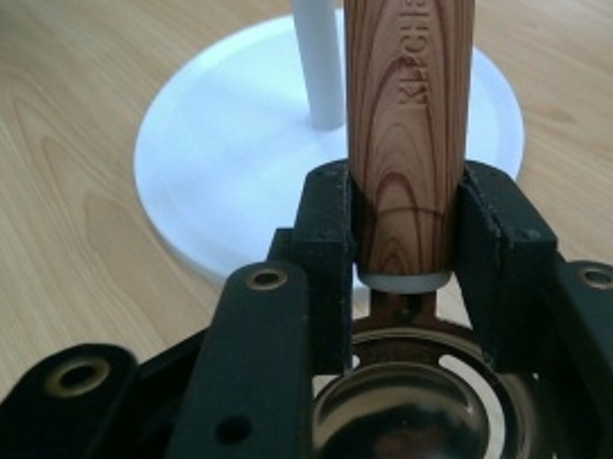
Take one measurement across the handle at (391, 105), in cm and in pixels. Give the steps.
True size ≈ 2.2 cm
Edges: (349, 105), (467, 105)
Size in the image = 467 - 349 = 118 px
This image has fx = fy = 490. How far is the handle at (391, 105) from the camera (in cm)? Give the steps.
Distance = focal length * true size / size in the image = 490 * 2.2 / 118 = 9.1 cm
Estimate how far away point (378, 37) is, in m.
0.09
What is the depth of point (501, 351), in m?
0.08
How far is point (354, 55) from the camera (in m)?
0.09
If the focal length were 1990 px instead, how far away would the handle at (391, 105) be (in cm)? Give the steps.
Distance = focal length * true size / size in the image = 1990 * 2.2 / 118 = 37.1 cm
